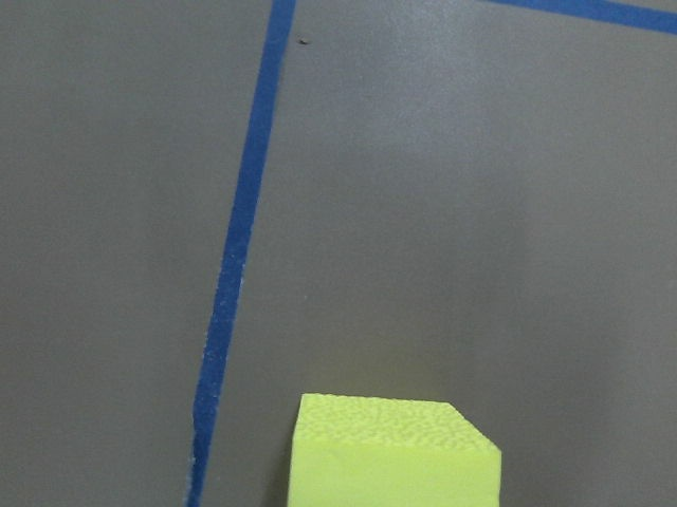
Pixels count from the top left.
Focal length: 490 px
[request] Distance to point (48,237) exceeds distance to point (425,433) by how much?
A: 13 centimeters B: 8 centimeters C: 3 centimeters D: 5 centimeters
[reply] D
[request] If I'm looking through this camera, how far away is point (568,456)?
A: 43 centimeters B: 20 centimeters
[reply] B
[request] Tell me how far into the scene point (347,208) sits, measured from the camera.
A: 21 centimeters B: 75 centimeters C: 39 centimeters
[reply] A
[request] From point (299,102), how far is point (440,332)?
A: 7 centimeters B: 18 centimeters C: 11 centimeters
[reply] C
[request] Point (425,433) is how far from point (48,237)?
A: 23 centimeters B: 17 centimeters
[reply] B
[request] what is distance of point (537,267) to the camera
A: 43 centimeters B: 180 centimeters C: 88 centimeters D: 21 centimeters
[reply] D
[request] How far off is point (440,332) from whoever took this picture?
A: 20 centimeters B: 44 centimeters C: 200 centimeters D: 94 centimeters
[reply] A
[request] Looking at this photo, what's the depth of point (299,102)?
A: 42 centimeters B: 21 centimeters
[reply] B
